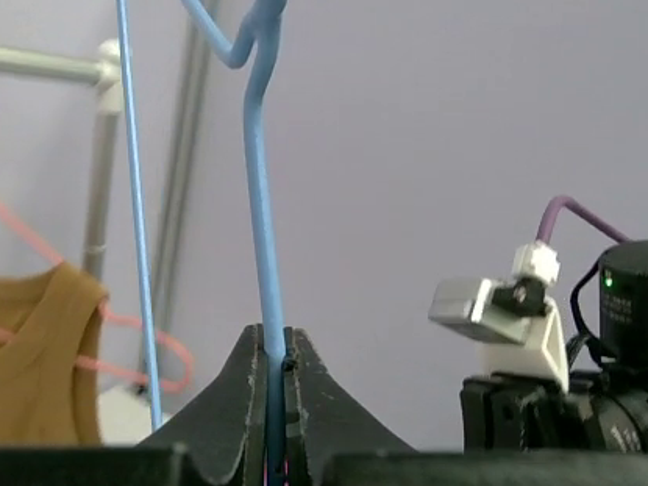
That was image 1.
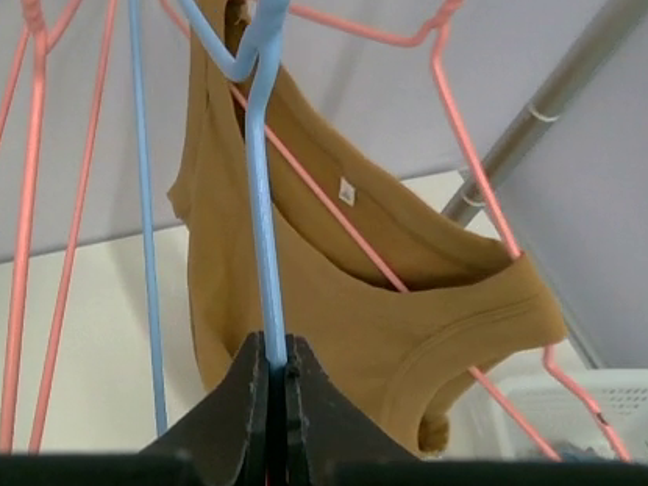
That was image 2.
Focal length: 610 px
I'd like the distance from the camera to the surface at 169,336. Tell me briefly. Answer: 23.9 in or so.
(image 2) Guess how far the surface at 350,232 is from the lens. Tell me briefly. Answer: Approximately 13.4 in.
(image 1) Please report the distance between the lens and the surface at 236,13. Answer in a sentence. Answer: I'd say 35.1 in.
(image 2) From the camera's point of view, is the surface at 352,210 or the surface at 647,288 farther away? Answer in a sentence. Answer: The surface at 647,288, it's more distant.
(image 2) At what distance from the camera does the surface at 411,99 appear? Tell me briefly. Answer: Around 27.0 in.
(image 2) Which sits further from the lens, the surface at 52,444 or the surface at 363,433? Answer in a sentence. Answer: That's the surface at 52,444.
